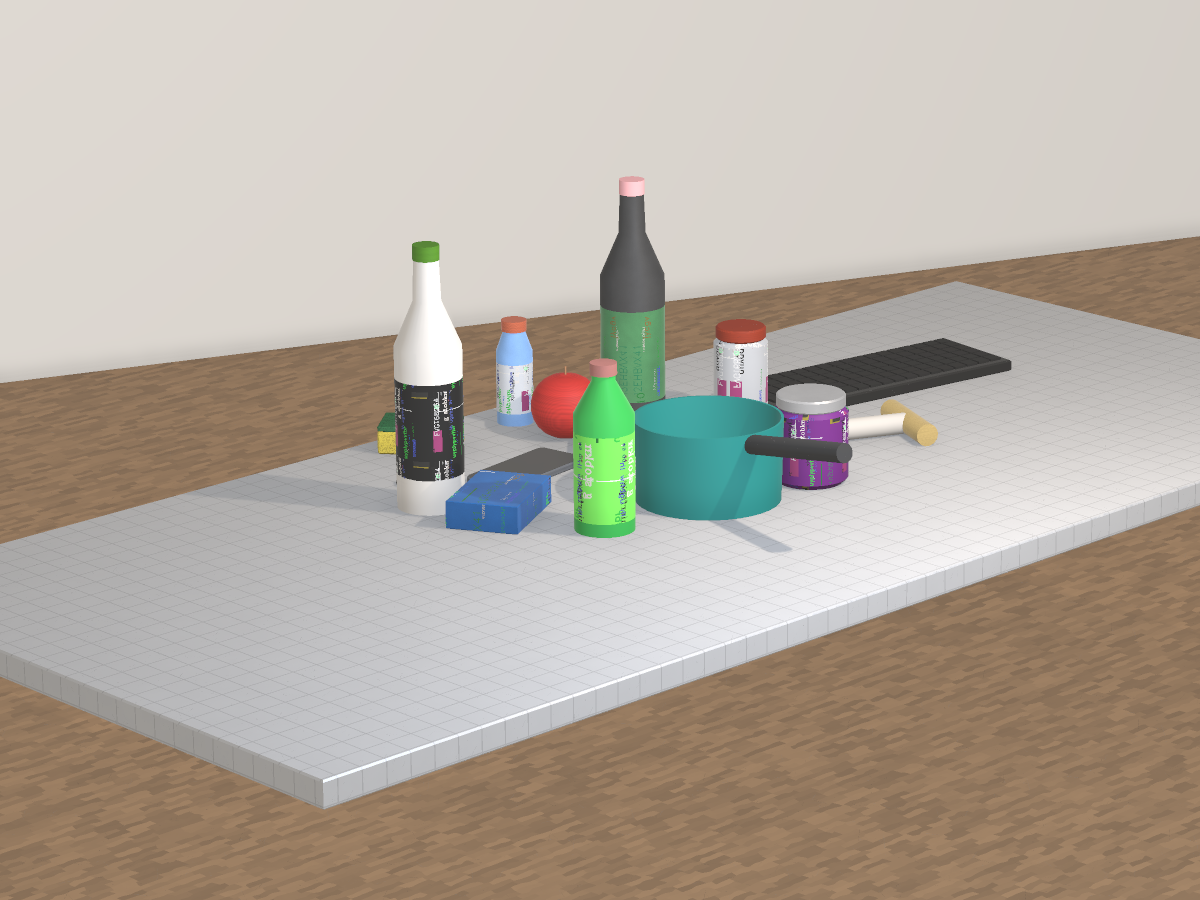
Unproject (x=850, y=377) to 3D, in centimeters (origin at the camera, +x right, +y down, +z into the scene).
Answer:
(30.5, -8.8, 512.7)

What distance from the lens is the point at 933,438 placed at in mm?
4910

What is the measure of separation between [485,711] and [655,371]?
94.5cm

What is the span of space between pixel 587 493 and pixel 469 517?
0.14 meters

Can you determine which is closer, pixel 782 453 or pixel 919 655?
pixel 782 453

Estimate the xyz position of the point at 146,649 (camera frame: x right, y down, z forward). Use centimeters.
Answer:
(-45.9, 20.2, 426.6)

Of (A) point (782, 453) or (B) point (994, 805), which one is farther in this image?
(B) point (994, 805)

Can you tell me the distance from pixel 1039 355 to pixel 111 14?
115.30 inches

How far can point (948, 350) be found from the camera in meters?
5.24

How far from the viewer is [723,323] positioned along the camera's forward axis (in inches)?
195.51

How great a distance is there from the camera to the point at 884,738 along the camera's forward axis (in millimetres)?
6039

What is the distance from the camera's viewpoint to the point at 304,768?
12.950ft

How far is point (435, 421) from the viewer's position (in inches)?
182.88

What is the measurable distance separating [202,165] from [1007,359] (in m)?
2.98

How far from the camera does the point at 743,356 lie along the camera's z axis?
16.192ft

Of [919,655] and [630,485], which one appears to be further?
[919,655]

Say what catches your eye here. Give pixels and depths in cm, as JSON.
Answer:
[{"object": "pot", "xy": [716, 457], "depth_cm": 462.7}]

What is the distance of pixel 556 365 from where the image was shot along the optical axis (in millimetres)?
7913
